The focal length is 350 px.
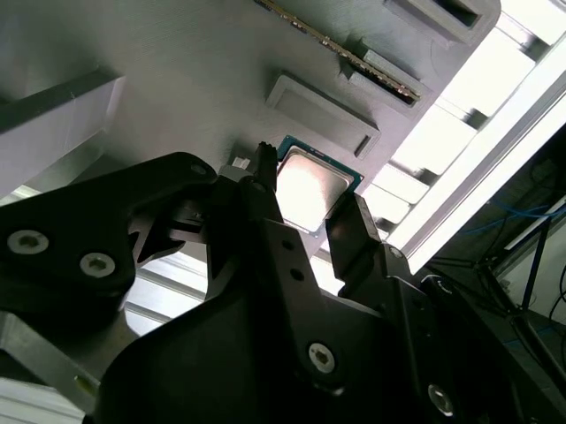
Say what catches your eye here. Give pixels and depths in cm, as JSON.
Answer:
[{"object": "cpu", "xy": [311, 187], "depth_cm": 15.4}]

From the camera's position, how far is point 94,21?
16.2 centimetres

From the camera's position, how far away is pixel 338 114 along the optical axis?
17.2 cm

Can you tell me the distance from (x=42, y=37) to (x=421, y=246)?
0.243 meters

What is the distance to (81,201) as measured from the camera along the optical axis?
83 millimetres

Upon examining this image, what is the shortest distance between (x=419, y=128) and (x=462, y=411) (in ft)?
0.500

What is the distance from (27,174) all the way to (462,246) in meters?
1.378

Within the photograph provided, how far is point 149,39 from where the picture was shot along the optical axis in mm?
165

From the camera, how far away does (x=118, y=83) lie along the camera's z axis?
0.174 meters

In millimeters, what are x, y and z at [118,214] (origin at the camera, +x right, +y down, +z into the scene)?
(-39, 1, 83)

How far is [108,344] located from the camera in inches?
2.63

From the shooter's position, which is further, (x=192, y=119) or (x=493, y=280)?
(x=493, y=280)

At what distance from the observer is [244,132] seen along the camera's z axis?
188mm

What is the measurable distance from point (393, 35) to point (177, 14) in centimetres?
10.0

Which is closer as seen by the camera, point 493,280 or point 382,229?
point 382,229

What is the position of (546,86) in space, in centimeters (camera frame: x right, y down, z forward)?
(13.6, -6.3, 17.8)

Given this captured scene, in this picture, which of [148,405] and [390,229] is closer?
[148,405]

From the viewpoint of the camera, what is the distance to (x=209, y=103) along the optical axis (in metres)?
0.181
